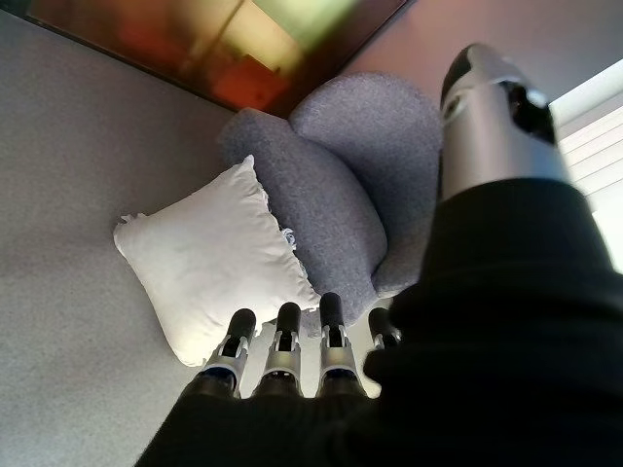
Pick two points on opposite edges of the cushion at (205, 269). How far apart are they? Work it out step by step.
True span ≈ 32.7 cm
Endpoints: (149, 298), (281, 232)
Apparent span = √((281 − 149)² + (298 − 232)²) = 148 px
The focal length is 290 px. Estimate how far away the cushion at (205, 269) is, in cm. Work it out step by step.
Depth = focal length × true span / apparent span = 290 × 32.7 / 148 = 64.1 cm
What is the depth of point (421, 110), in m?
1.013
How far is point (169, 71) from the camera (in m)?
1.163
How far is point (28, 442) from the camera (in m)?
0.472
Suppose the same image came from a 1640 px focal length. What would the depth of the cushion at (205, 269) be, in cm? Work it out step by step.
Depth = focal length × true span / apparent span = 1640 × 32.7 / 148 = 362.4 cm
